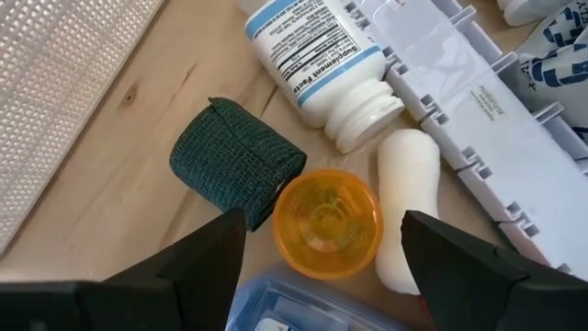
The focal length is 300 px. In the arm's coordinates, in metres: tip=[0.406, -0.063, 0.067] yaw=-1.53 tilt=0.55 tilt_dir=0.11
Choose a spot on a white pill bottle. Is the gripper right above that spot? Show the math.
White pill bottle: at (317, 55)
Where the gripper would land: (319, 223)
Offset right in the picture ≈ -0.001 m
Offset up in the picture ≈ 0.078 m
Picture right, in the arm's axes = (cos(yaw), sin(yaw)) = (cos(-1.53), sin(-1.53)) = (0.041, -0.999)
Picture up, in the arm's axes = (-sin(yaw), cos(yaw)) = (0.999, 0.041)
Move = offset right × picture right + offset up × picture up = -0.001 × (0.041, -0.999) + 0.078 × (0.999, 0.041) = (0.078, 0.004) m
Target = tip + move = (0.406, -0.063) + (0.078, 0.004) = (0.484, -0.059) m
Distance to move = √(0.078² + 0.004²) = 0.078 m
Lined up (within 0.02 m)? 0.078 ≥ 0.02, so no
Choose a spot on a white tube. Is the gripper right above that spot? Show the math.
White tube: at (407, 175)
Where the gripper would land: (319, 223)
Offset right in the picture ≈ 0.042 m
Offset up in the picture ≈ 0.022 m
Picture right, in the arm's axes = (cos(yaw), sin(yaw)) = (cos(-1.53), sin(-1.53)) = (0.041, -0.999)
Picture up, in the arm's axes = (-sin(yaw), cos(yaw)) = (0.999, 0.041)
Move = offset right × picture right + offset up × picture up = 0.042 × (0.041, -0.999) + 0.022 × (0.999, 0.041) = (0.024, -0.041) m
Target = tip + move = (0.406, -0.063) + (0.024, -0.041) = (0.430, -0.104) m
Distance to move = √(0.024² + (-0.041)²) = 0.048 m
Lined up (within 0.02 m)? 0.048 ≥ 0.02, so no
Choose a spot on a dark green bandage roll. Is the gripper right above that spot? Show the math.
Dark green bandage roll: at (237, 160)
Where the gripper would land: (319, 223)
Offset right in the picture ≈ -0.038 m
Offset up in the picture ≈ 0.029 m
Picture right, in the arm's axes = (cos(yaw), sin(yaw)) = (cos(-1.53), sin(-1.53)) = (0.041, -0.999)
Picture up, in the arm's axes = (-sin(yaw), cos(yaw)) = (0.999, 0.041)
Move = offset right × picture right + offset up × picture up = -0.038 × (0.041, -0.999) + 0.029 × (0.999, 0.041) = (0.027, 0.039) m
Target = tip + move = (0.406, -0.063) + (0.027, 0.039) = (0.433, -0.024) m
Distance to move = √(0.027² + 0.039²) = 0.047 m
Lined up (within 0.02 m)? 0.047 ≥ 0.02, so no
